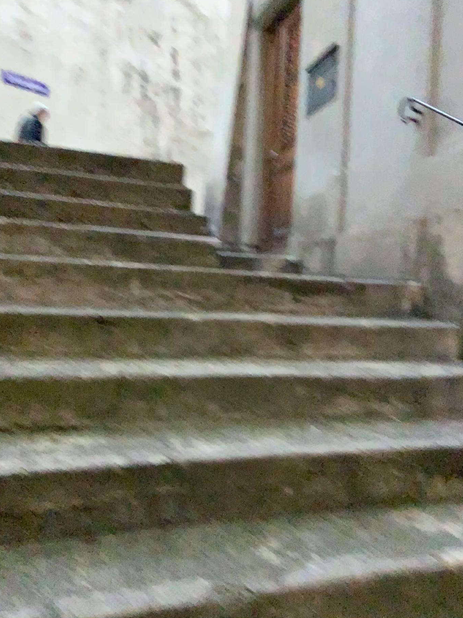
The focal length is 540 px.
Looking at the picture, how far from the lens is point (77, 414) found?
154 centimetres

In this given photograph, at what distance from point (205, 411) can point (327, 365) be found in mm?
498

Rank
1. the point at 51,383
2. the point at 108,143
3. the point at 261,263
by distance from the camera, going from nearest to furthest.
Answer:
the point at 51,383 → the point at 261,263 → the point at 108,143

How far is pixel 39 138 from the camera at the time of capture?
325 cm

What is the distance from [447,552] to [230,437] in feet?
2.01

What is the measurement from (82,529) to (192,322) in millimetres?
852

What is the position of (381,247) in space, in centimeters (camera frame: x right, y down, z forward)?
(79, -32, 285)

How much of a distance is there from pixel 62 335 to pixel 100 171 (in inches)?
61.8

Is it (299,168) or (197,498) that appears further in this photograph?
(299,168)

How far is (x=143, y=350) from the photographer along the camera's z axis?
5.65 feet

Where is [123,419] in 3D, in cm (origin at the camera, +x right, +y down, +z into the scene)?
(-32, 32, 159)

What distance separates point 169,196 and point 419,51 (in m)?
1.54

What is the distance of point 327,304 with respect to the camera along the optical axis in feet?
7.56

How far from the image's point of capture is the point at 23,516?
1213 mm

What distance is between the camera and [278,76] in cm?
404

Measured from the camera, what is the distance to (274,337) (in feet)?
6.54

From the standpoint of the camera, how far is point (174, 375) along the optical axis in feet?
5.57

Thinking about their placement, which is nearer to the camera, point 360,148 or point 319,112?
point 360,148

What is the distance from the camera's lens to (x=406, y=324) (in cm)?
224

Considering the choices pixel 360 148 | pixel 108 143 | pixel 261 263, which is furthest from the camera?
pixel 108 143

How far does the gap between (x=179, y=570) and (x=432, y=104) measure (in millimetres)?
2313

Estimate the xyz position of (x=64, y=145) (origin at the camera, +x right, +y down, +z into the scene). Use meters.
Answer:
(-1.02, -1.00, 3.31)

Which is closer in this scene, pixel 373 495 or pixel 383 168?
pixel 373 495
